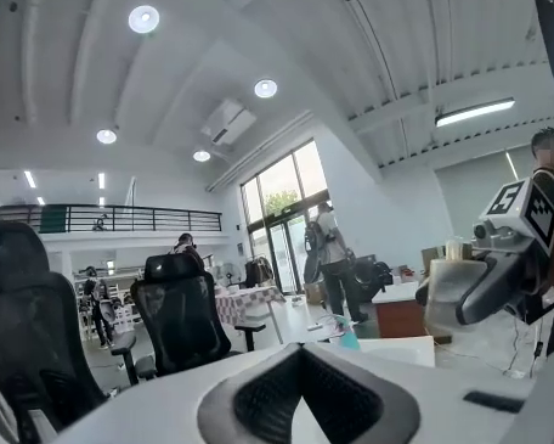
(1) For this image, determine the depth of point x=202, y=183. Answer in meters. A rough figure will do.
Solution: It's about 7.3 m away.
(2) I'm trying to figure out if point x=126, y=277 or point x=225, y=314 is closer to the camera. Which?
Solution: The nearer one is point x=225, y=314.
(3) From the camera, how far is point x=352, y=246? Answer in meters. A rough figure will do.
Solution: Roughly 4.0 m.
(4) Estimate how far point x=236, y=248 lies from point x=365, y=284 in the physical scene. Answer in meters. A rough figure will do.
Solution: Best guess: 4.7 m.
(5) Estimate how far from the lens point x=365, y=284 is. Answer in meters. A rough figure will do.
Solution: About 3.2 m.
